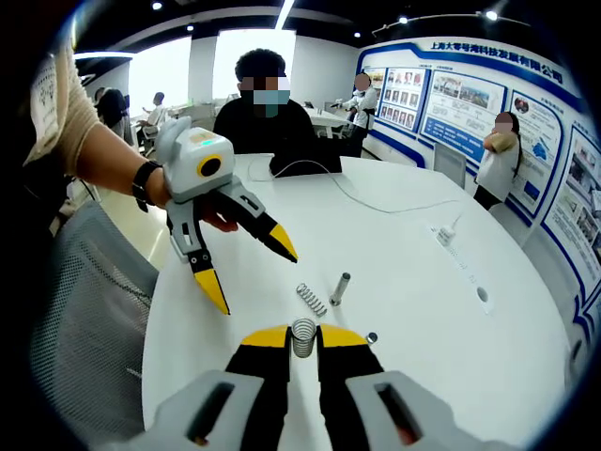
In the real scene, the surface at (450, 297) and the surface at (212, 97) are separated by 475.0 cm, point to point.
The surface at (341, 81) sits 344.0 cm from the camera.
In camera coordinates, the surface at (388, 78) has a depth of 250.0 cm.
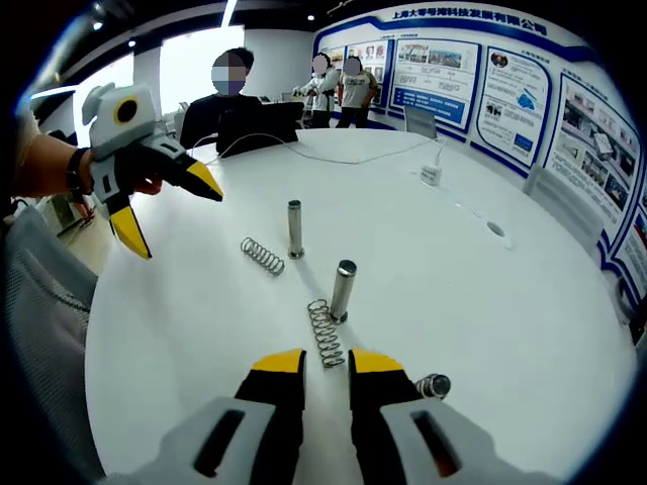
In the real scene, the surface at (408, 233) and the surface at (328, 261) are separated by 11.4 cm, point to point.
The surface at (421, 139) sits 80.7 cm from the camera.
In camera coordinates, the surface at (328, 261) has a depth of 20.6 cm.
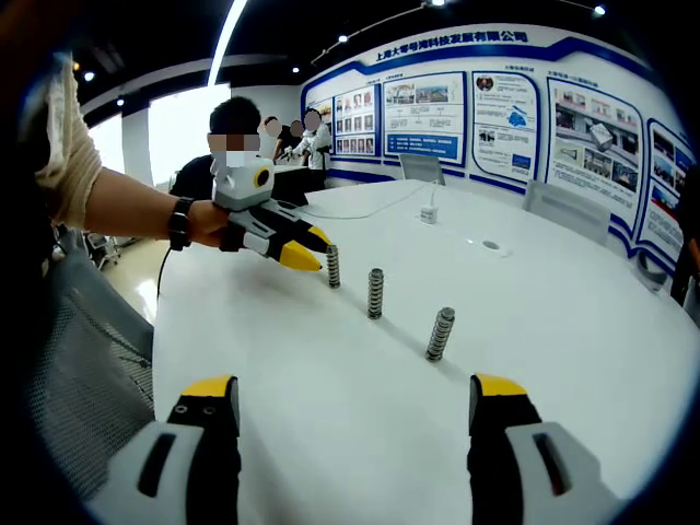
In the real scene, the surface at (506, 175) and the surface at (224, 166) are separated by 221.0 cm, point to point.
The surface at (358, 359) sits 20.2 cm from the camera.
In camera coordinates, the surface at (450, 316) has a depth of 16.9 cm.
